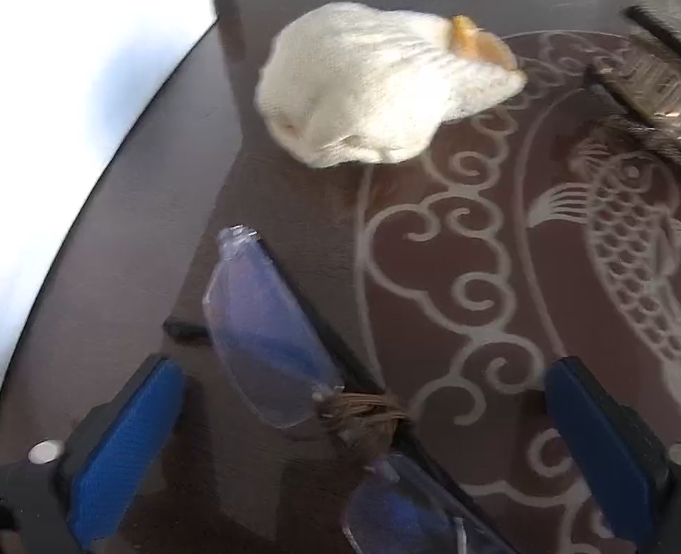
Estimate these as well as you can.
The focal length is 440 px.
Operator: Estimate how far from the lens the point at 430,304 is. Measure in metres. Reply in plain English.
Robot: The image puts the point at 430,304 at a depth of 0.117 m.
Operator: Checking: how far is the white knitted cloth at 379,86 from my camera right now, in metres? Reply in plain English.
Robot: The distance from the camera to the white knitted cloth at 379,86 comes out to 0.118 m.
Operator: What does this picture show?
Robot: A gripper with blue pads is over a dark, round-edged table decorated with a fish and swirls, with a pair of glasses bound with brown material, a bunched-up whitish fabric item and a partly visible brownish object on it.
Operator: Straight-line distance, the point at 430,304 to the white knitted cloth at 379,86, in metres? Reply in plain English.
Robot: The Euclidean distance from the point at 430,304 to the white knitted cloth at 379,86 measures 0.064 m.
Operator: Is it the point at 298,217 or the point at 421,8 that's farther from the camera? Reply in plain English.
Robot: Of the two, the point at 298,217 and the point at 421,8, the farther is the point at 421,8.
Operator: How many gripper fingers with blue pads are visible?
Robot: Two
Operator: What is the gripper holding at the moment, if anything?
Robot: Nothing
